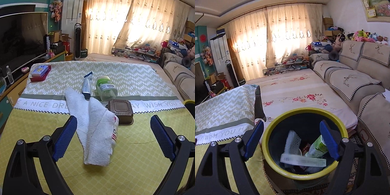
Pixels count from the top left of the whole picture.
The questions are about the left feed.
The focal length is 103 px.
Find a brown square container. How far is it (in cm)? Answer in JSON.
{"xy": [121, 112], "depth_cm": 23.2}
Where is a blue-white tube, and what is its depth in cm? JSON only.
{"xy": [86, 85], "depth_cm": 30.9}
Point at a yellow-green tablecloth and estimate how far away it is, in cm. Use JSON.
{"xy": [138, 147], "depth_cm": 18.9}
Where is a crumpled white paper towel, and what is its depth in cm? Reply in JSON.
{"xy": [94, 130], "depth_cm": 17.0}
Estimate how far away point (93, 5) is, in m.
2.020
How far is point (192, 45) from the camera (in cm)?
178.2
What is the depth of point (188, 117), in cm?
27.1
